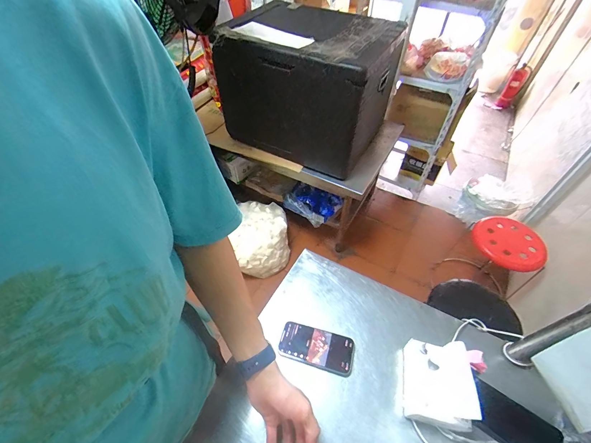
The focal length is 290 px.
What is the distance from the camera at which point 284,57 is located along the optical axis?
1097 mm

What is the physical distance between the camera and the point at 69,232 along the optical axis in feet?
0.59

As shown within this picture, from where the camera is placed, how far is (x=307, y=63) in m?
1.04

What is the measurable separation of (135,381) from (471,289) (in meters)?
1.12

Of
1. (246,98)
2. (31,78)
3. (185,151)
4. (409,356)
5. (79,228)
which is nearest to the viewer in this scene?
(31,78)

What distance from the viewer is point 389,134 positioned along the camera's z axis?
1.66m

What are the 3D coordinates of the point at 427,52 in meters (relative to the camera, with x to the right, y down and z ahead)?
(0.780, -1.002, 1.708)

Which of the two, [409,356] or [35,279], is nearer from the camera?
[35,279]

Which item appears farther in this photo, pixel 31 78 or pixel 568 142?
pixel 568 142

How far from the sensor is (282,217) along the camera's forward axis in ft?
5.13

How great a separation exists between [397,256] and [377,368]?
1.31m

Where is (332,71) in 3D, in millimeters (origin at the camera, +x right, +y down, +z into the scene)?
(128, -514, 989)

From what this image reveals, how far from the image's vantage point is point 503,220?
131.8 centimetres

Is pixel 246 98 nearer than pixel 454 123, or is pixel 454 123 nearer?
pixel 246 98

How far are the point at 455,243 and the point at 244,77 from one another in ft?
4.92

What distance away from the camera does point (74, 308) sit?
201mm

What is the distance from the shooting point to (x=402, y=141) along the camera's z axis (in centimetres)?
209.9

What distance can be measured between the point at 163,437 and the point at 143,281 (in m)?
0.24

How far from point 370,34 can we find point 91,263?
131.3cm

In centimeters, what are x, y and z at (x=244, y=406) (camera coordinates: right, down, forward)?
(-9.1, 32.8, 51.2)

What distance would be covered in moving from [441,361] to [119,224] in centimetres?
52.8

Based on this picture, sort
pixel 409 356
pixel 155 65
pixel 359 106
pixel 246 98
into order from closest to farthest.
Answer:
pixel 155 65, pixel 409 356, pixel 359 106, pixel 246 98

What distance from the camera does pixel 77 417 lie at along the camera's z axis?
235 millimetres
